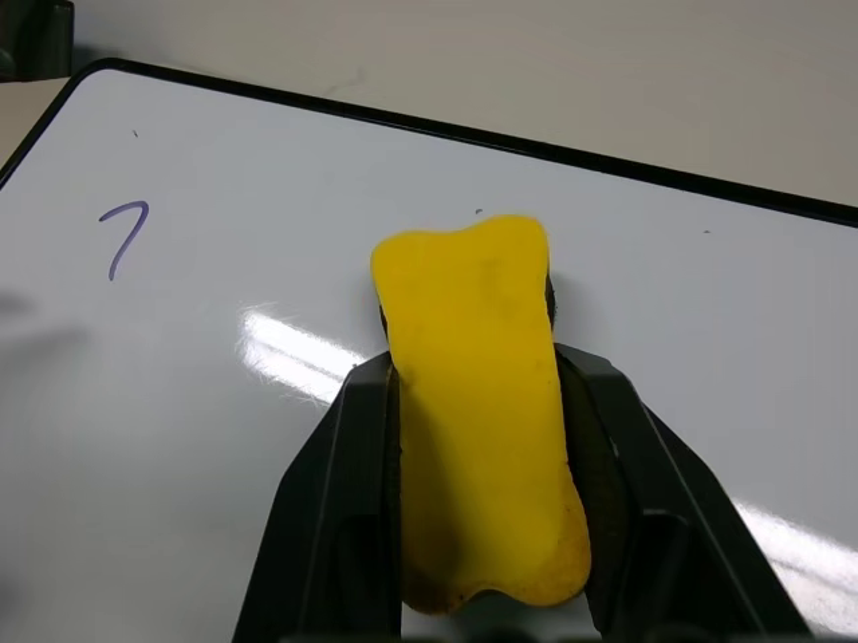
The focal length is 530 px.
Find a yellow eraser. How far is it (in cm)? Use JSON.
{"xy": [492, 512], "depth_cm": 8.1}
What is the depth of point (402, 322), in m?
0.096
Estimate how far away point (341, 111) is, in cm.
14.8
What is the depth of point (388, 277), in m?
0.101
